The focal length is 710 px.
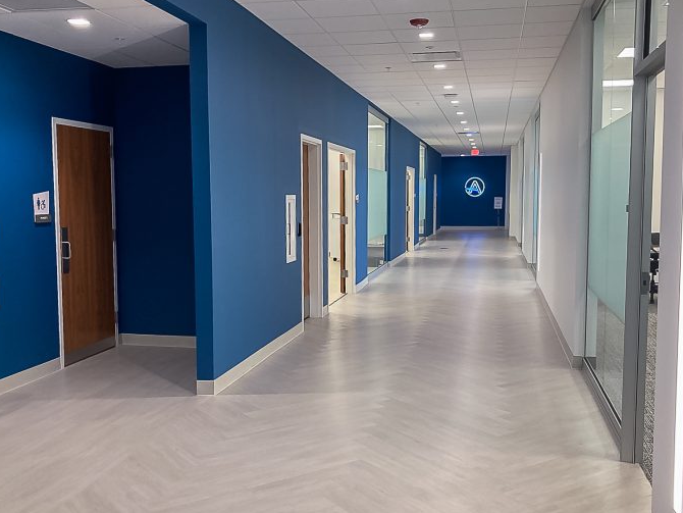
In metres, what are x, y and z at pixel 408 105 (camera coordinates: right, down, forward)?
(1.11, -2.50, 11.68)

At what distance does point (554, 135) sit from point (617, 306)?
4.24 metres

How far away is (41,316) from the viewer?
5921 mm

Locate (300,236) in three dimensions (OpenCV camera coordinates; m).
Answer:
(-0.44, -0.22, 7.54)

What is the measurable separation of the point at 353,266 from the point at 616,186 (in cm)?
607

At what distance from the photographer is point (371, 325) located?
7.92 meters

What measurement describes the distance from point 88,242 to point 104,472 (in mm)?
3280

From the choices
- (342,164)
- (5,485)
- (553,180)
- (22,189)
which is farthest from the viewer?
(342,164)

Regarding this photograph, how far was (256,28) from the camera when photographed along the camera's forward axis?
596cm

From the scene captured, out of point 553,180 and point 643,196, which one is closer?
point 643,196

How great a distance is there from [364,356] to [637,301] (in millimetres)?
3098

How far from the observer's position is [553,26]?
6190 millimetres

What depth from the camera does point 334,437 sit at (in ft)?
14.2

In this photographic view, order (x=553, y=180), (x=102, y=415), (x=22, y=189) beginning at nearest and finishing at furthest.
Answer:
(x=102, y=415) < (x=22, y=189) < (x=553, y=180)

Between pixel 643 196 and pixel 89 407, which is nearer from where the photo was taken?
pixel 643 196

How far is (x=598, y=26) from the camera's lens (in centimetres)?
553

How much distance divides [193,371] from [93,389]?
32.9 inches

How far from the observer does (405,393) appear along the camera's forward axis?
17.2 ft

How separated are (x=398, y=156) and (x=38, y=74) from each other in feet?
31.2

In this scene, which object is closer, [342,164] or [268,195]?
[268,195]

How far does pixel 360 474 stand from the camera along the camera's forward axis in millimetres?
3727

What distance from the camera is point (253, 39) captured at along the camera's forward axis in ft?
19.4

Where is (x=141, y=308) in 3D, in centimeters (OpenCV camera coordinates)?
(-201, 52, 709)
